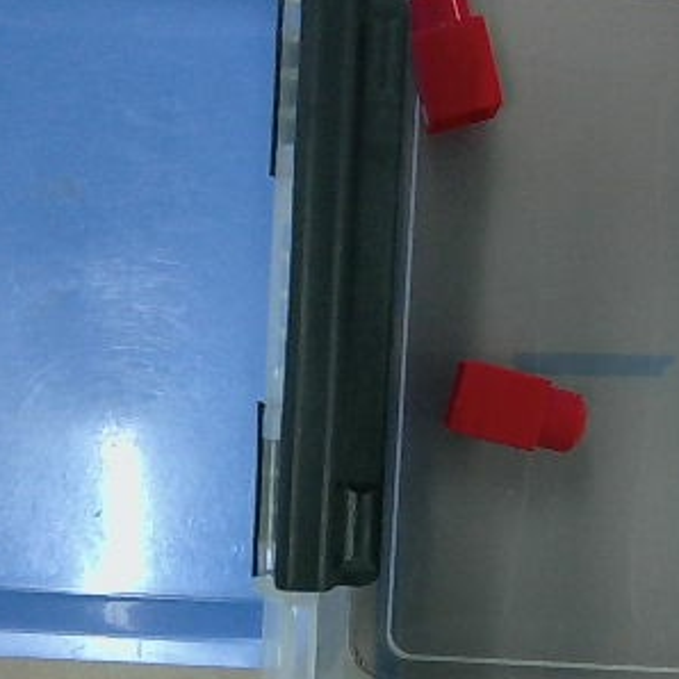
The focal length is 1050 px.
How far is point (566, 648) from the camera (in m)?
0.491
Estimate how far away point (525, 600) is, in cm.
48.9
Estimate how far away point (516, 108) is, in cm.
47.5
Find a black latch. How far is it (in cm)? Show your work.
Pixel: (336, 272)
Opposite edges: (290, 281), (399, 287)
Span in pixels = sqrt((399 - 290)**2 + (287 - 281)**2) = 109 px
True span ~ 3.3 cm
Depth = focal length * true span / span in pixels = 1050 * 3.3 / 109 = 31.8 cm
